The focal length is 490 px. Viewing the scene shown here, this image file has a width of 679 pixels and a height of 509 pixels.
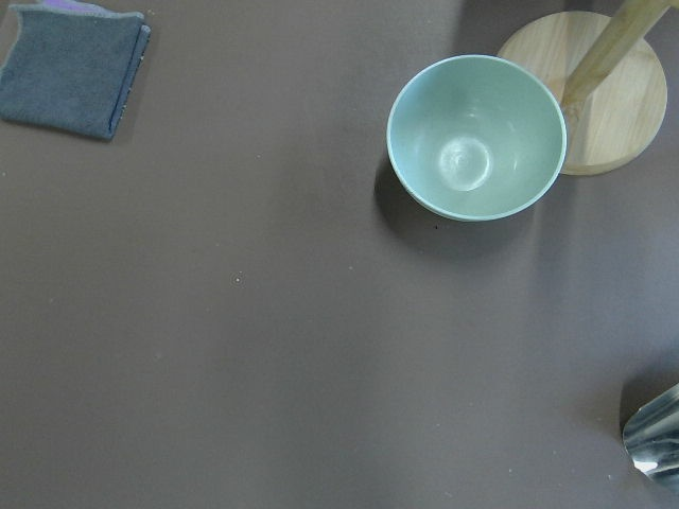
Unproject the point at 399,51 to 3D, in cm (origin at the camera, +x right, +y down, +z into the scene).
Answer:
(5.4, -18.5, 45.1)

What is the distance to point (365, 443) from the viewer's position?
0.391m

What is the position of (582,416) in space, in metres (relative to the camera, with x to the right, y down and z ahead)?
(0.190, 0.128, 0.384)

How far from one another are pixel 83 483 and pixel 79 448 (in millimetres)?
28

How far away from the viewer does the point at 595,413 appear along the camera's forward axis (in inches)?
15.13

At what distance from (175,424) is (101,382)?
2.92 inches

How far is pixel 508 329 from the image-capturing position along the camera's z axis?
40.0 centimetres

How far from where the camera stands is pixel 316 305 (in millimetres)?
413

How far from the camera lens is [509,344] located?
15.67 inches

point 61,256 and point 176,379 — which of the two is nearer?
point 176,379

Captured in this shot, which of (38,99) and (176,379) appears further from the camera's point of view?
(38,99)

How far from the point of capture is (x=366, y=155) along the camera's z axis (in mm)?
435

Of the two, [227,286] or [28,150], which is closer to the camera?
[227,286]

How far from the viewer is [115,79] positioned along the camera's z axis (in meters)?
0.452

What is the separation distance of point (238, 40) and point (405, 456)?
39.8 cm

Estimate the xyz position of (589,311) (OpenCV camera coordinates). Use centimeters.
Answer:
(20.2, 4.7, 39.9)

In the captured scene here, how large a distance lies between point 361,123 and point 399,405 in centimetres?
24.5

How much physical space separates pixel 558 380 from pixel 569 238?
117mm

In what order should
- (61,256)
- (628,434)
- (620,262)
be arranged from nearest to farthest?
(628,434) < (620,262) < (61,256)

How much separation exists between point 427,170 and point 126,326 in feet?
0.945

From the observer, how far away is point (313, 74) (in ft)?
1.483

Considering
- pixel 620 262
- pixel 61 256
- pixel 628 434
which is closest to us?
pixel 628 434

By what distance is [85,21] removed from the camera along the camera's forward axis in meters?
0.466
